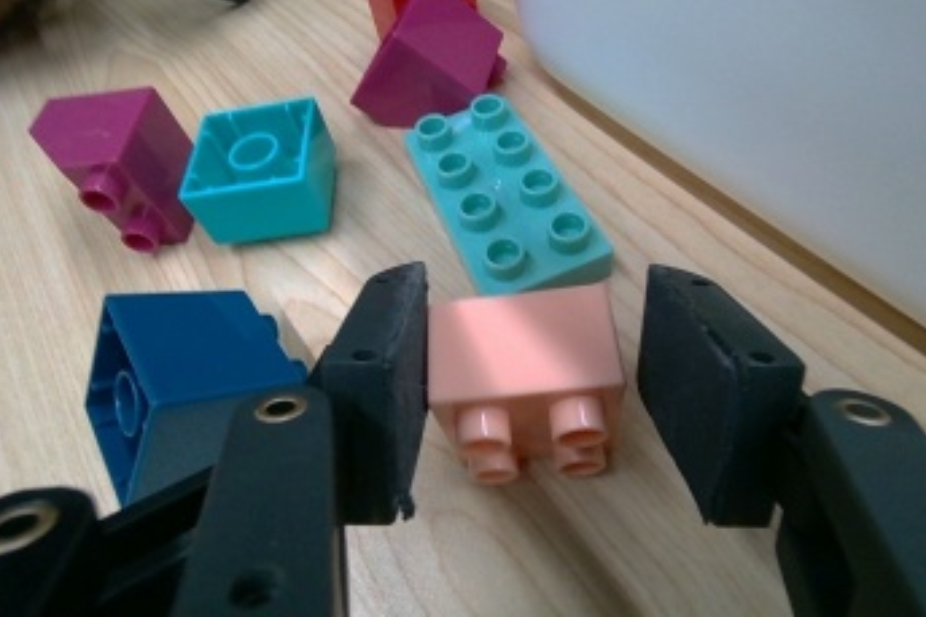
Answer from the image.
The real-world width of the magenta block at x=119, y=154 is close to 0.045 meters.
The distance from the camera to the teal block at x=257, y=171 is 0.147 meters.
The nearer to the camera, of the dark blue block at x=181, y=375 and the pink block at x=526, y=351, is the pink block.
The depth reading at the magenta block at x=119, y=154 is 0.142 meters.
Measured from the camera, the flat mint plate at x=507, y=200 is 0.145 meters away.
